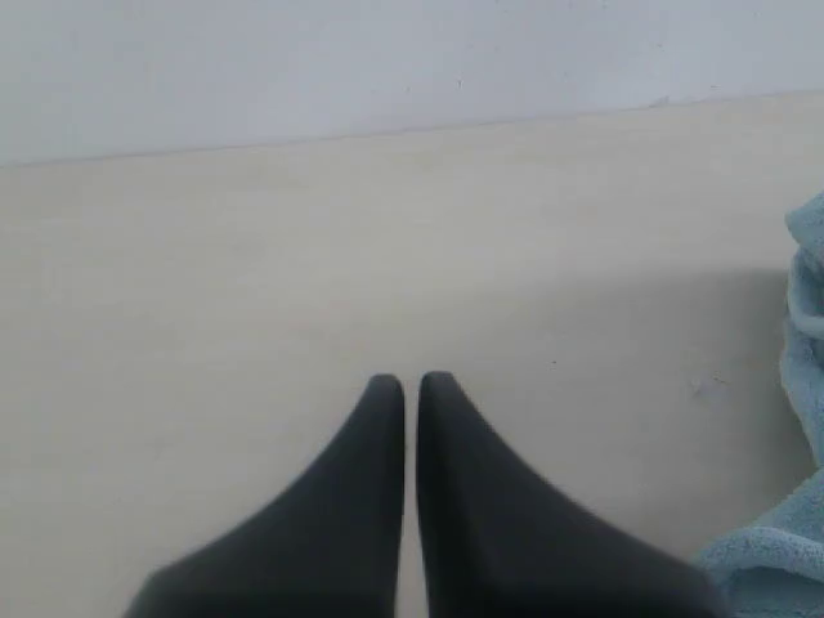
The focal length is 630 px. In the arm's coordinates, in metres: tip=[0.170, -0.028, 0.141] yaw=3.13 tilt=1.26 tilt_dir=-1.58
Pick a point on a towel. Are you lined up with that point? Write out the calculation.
Towel: pixel (765, 565)
Where the gripper would land if it went straight down: below the picture
Gap right in the picture ≈ 0.127 m
Gap up in the picture ≈ 0.046 m
Picture right, in the arm's axes = (cos(yaw), sin(yaw)) = (cos(3.13), sin(3.13)) = (-1.000, 0.012)
Picture up, in the arm's axes = (-sin(yaw), cos(yaw)) = (-0.012, -1.000)
Move = gap right × picture right + gap up × picture up = 0.127 × (-1.000, 0.012) + 0.046 × (-0.012, -1.000) = (-0.128, -0.044) m
Goal = tip + move = (0.170, -0.028) + (-0.128, -0.044) = (0.042, -0.072) m
Length of the move = √((-0.128)² + (-0.044)²) = 0.135 m
Lined up (within 0.02 m)? 0.135 ≥ 0.02, so no
